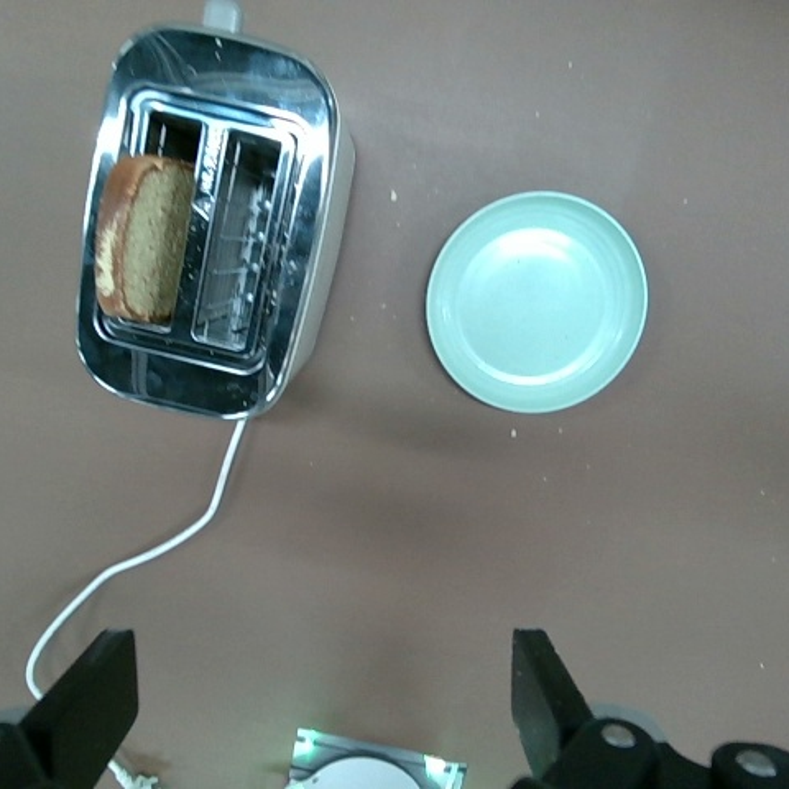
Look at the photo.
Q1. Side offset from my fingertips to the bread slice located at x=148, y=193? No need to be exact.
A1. Left by 12 cm.

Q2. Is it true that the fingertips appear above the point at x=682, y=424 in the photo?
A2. No.

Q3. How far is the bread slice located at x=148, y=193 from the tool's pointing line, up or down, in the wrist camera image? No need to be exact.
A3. Up by 17 cm.

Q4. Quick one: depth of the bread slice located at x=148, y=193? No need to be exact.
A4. 39 cm.

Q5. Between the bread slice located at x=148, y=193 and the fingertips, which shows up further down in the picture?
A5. The fingertips.

